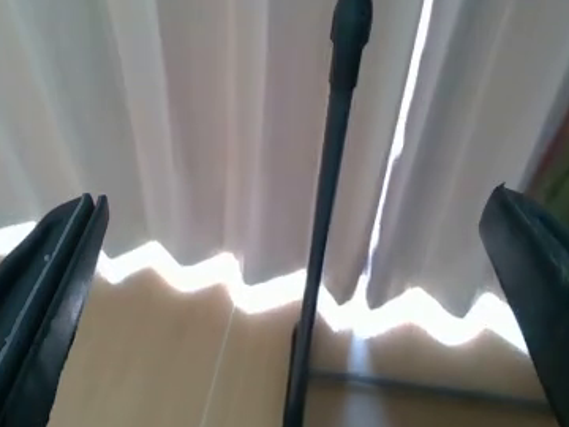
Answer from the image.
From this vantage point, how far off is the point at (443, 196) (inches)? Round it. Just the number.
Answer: 35
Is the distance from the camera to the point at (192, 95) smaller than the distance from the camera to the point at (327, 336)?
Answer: Yes
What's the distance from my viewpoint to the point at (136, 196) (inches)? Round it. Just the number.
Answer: 41
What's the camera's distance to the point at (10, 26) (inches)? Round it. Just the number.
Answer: 31
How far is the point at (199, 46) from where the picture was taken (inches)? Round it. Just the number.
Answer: 30
